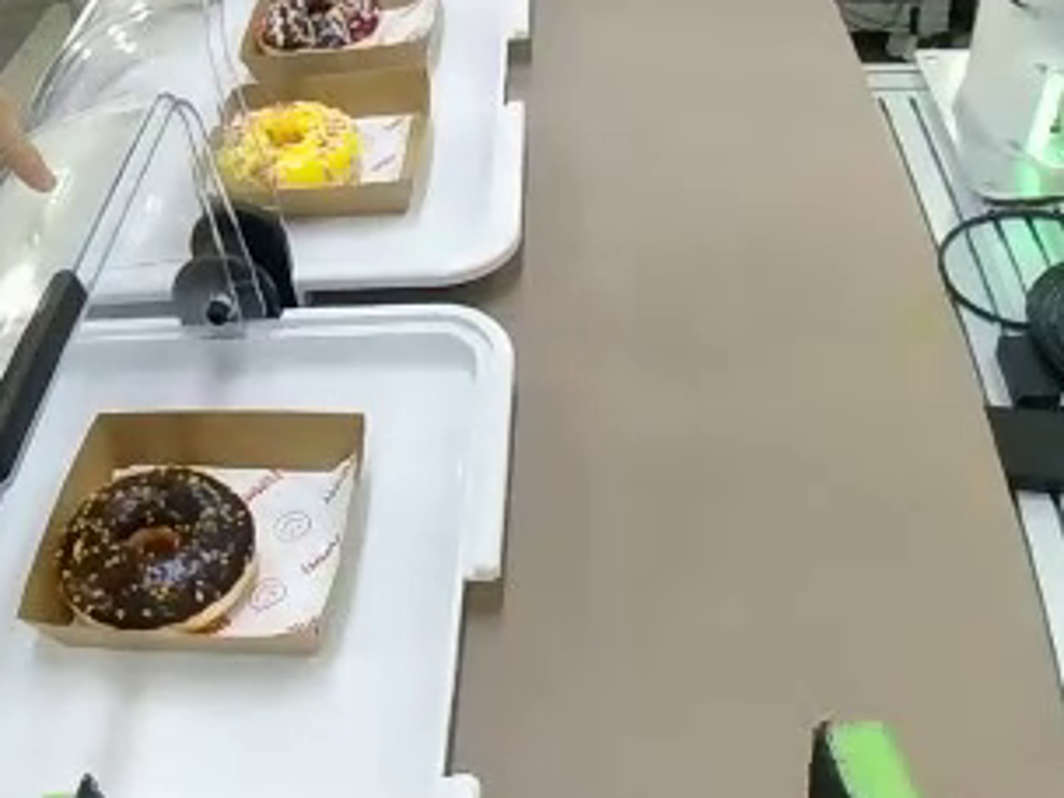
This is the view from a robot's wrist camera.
<question>Do you know how wide the chocolate donut at (159, 554) is? Give it in inches.</question>
<answer>roughly 3.6 inches</answer>
<question>How far off is the chocolate donut at (159, 554) from whoever took this picture? Give it in inches.</question>
<answer>roughly 22.3 inches</answer>
